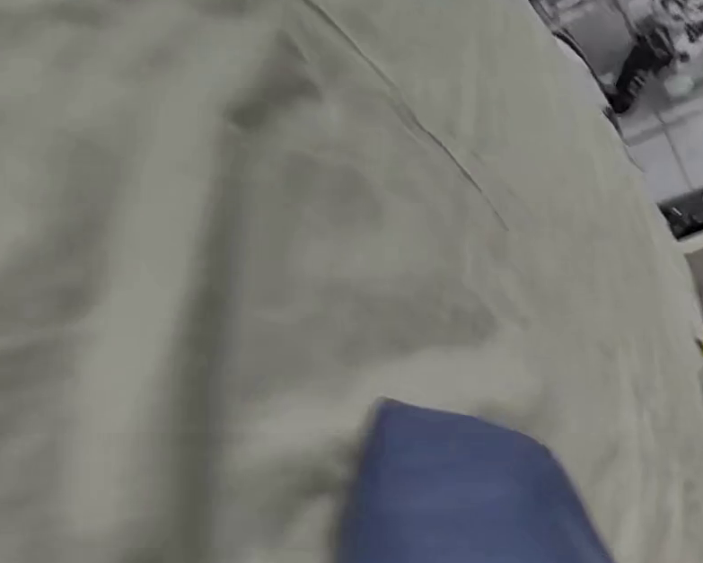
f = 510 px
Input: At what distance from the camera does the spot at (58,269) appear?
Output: It's roughly 9.4 centimetres from the lens.
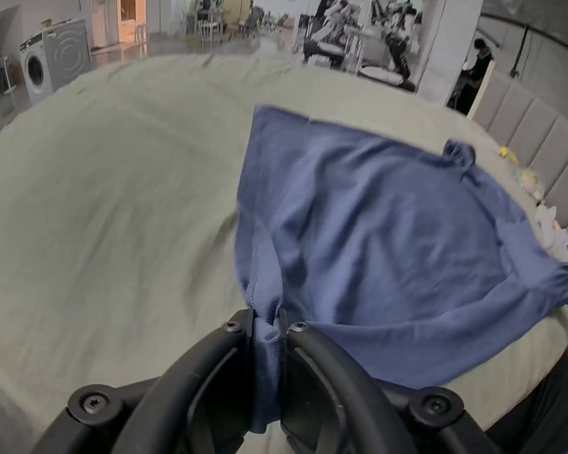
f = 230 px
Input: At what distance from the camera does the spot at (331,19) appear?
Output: It's roughly 260.9 centimetres from the lens.
